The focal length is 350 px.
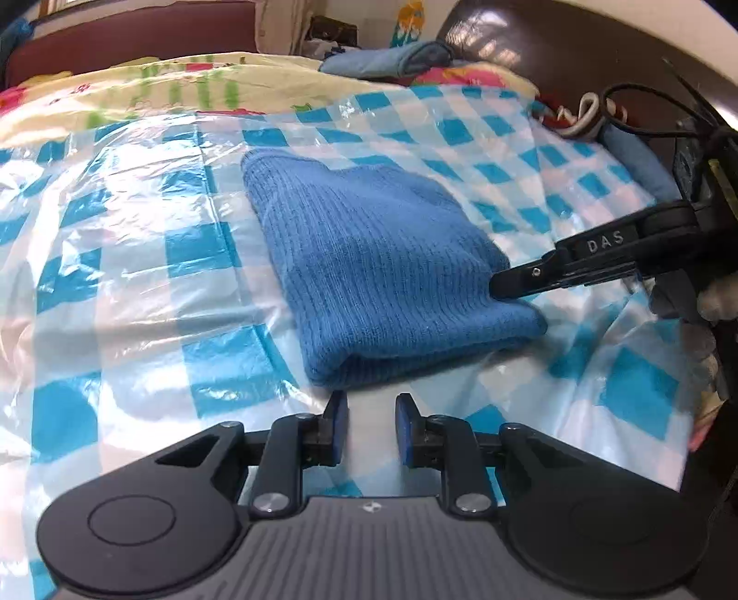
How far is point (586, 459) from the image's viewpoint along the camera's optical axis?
0.070 m

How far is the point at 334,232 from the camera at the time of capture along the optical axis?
0.595 feet

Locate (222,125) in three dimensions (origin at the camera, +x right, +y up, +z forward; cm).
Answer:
(-20.4, 26.4, 38.3)

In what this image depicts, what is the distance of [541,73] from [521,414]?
114.6 centimetres

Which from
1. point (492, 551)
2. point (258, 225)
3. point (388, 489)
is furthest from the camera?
point (258, 225)

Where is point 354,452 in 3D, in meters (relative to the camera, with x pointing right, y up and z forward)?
(-0.008, -0.059, 0.145)

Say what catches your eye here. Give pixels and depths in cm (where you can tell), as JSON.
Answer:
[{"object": "dark headboard", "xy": [553, 41]}, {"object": "blue-and-white checked plastic sheet", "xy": [138, 258], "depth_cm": 20.4}, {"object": "floral bedspread", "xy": [152, 87], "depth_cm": 41.7}, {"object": "folded blue ribbed knit garment", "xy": [369, 273], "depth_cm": 17.7}]

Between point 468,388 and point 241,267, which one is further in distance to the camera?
point 241,267

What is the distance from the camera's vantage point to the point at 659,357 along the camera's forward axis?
179 millimetres

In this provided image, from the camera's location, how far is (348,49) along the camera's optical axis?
137.9cm

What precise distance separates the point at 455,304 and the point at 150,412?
17.5 centimetres

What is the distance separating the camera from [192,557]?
0.041 metres

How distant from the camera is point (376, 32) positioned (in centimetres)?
147.4

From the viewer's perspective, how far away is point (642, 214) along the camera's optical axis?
0.120 metres

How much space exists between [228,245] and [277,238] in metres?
0.062

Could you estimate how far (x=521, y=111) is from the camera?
571 millimetres

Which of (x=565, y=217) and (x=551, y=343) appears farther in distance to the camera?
(x=565, y=217)

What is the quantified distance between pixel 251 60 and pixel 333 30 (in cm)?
110.0
